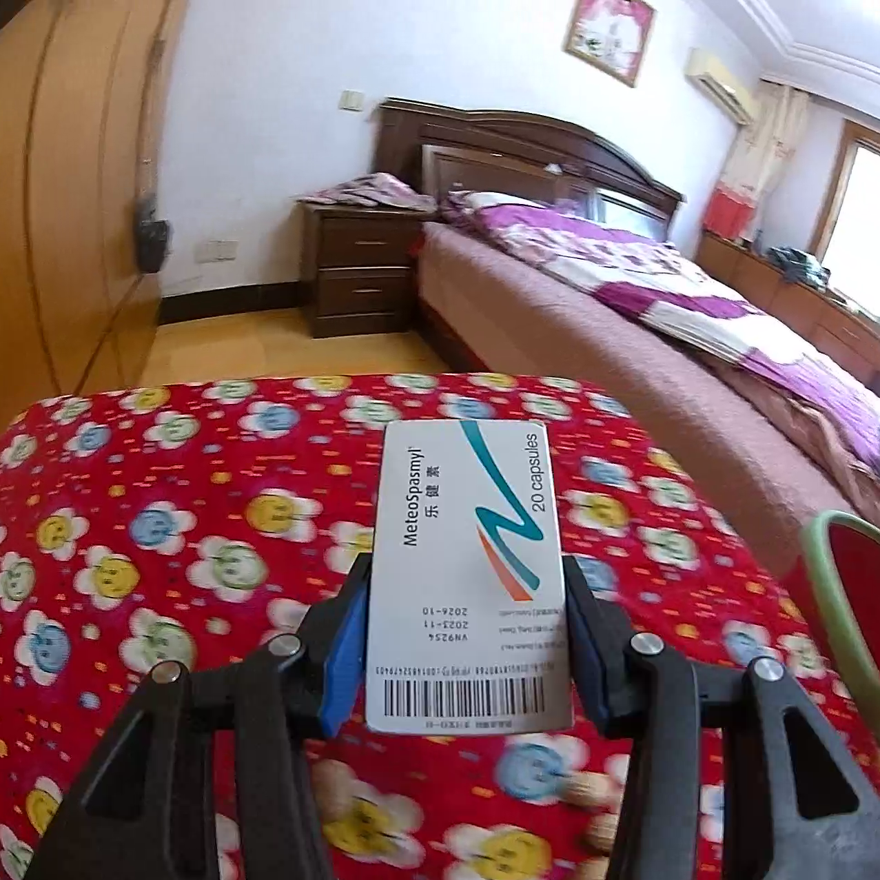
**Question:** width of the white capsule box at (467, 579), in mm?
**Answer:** It measures about 48 mm.

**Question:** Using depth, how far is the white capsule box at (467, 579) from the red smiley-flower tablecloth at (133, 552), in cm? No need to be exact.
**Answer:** approx 19 cm

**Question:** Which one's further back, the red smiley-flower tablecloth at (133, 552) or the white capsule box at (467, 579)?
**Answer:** The red smiley-flower tablecloth, it's more distant.

